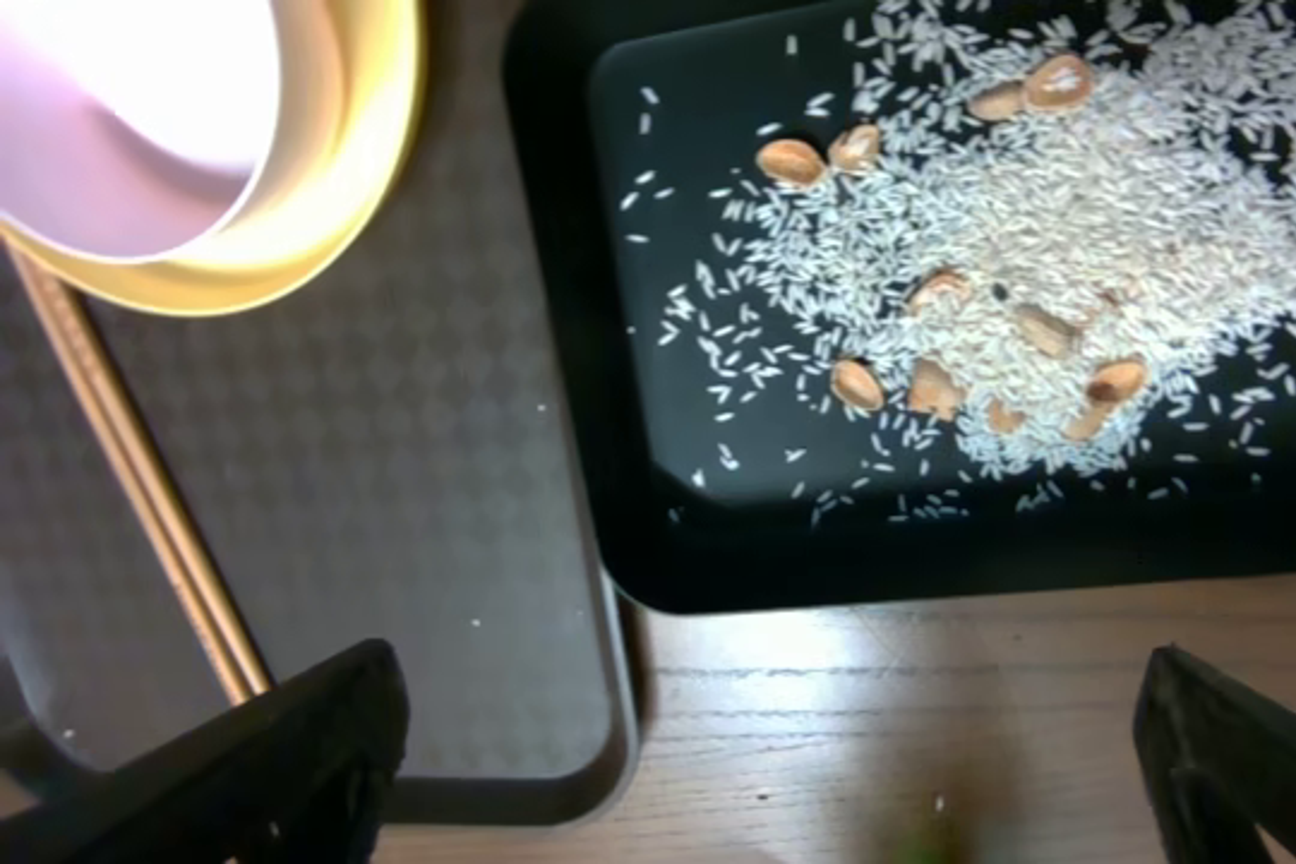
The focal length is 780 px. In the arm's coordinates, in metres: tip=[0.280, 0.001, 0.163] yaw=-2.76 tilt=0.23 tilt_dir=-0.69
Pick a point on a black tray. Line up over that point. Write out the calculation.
Black tray: at (711, 550)
Where the gripper would land: (820, 415)
Error right in the picture: about -0.037 m
Error up in the picture: about -0.049 m
Picture right, in the arm's axes = (cos(yaw), sin(yaw)) = (cos(-2.76), sin(-2.76)) = (-0.928, -0.372)
Picture up, in the arm's axes = (-sin(yaw), cos(yaw)) = (0.372, -0.928)
Move = error right * picture right + error up * picture up = -0.037 * (-0.928, -0.372) + (-0.049) * (0.372, -0.928) = (0.016, 0.059) m
New position = tip + move = (0.280, 0.001) + (0.016, 0.059) = (0.296, 0.060) m
Distance to move = sqrt(0.016^2 + 0.059^2) = 0.061 m
Already lined up (within 0.02 m)? 0.061 >= 0.02, so no
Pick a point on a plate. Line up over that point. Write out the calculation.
Plate: at (248, 267)
Where the gripper would land: (820, 415)
Error right in the picture: about -0.195 m
Error up in the picture: about 0.049 m
Picture right, in the arm's axes = (cos(yaw), sin(yaw)) = (cos(-2.76), sin(-2.76)) = (-0.928, -0.372)
Picture up, in the arm's axes = (-sin(yaw), cos(yaw)) = (0.372, -0.928)
Move = error right * picture right + error up * picture up = -0.195 * (-0.928, -0.372) + 0.049 * (0.372, -0.928) = (0.199, 0.027) m
New position = tip + move = (0.280, 0.001) + (0.199, 0.027) = (0.479, 0.028) m
Distance to move = sqrt(0.199^2 + 0.027^2) = 0.201 m
Already lined up (within 0.02 m)? 0.201 >= 0.02, so no
